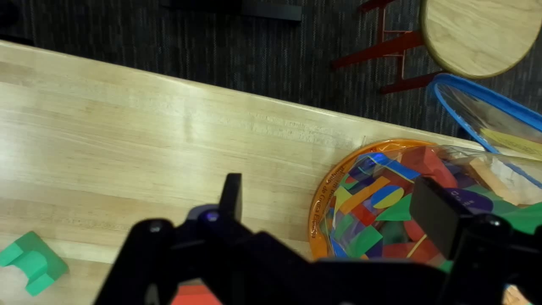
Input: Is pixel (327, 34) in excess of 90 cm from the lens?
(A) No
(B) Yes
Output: B
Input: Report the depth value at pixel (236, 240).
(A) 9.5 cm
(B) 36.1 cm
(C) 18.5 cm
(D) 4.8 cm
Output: A
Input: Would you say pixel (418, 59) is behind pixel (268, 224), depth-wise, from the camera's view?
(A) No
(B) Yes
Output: B
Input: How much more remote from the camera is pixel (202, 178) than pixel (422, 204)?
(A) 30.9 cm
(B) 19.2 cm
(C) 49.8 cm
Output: A
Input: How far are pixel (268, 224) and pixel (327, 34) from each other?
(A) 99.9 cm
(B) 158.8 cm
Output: A
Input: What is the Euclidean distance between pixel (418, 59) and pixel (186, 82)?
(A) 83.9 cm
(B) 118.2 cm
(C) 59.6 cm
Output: B
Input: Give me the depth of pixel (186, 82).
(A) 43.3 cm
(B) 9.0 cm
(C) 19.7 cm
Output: A
